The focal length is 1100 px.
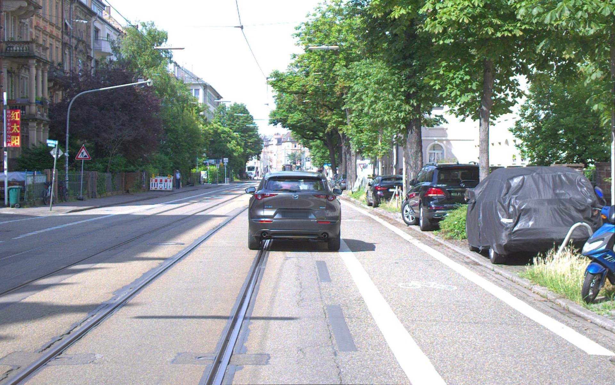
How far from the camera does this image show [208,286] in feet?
47.2

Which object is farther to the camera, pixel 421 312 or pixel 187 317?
pixel 421 312

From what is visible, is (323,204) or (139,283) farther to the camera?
(323,204)

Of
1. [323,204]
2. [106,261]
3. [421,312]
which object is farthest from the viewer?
[323,204]

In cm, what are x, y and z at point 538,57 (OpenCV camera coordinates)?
(516, -287, 2425)

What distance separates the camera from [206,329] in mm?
10597

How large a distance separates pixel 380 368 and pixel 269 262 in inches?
410

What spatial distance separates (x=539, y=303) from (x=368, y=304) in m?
2.36

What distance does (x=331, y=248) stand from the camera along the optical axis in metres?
21.7

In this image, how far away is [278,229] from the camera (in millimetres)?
20243

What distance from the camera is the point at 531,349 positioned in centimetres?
993

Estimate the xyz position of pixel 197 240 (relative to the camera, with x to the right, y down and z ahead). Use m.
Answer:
(-2.32, 1.11, 23.62)

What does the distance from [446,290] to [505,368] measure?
235 inches

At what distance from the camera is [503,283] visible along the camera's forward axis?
52.6 feet

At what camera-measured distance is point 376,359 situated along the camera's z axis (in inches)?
354

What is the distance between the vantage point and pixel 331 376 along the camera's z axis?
8172 millimetres

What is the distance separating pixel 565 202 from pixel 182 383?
38.5 feet

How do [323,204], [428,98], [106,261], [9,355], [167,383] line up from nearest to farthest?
[167,383] < [9,355] < [106,261] < [323,204] < [428,98]

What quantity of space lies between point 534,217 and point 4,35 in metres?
52.4

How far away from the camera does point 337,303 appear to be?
12.9 m

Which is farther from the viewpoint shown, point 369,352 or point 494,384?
point 369,352

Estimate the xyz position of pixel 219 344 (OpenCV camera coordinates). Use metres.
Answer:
(-0.76, 1.37, 9.74)

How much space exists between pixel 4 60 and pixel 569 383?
198ft
